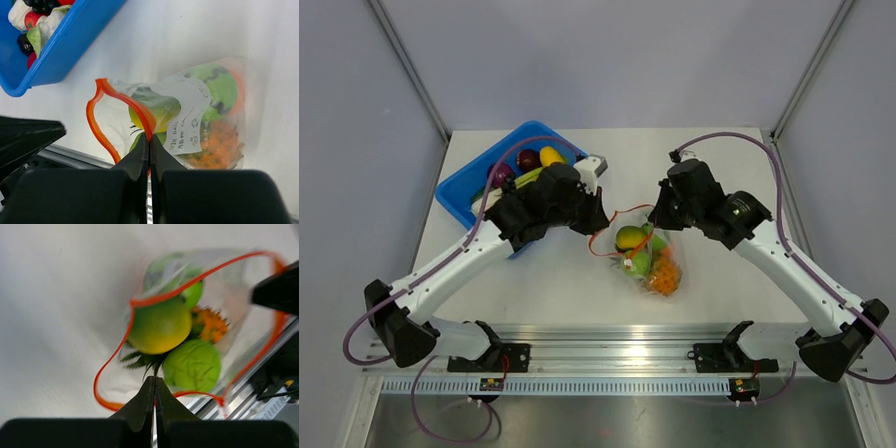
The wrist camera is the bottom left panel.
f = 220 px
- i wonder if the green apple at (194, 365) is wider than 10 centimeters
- no
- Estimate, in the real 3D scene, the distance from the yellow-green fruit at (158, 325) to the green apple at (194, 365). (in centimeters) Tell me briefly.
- Around 6.4 centimeters.
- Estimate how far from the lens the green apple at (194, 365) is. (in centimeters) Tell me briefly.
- Depth: 24.1 centimeters.
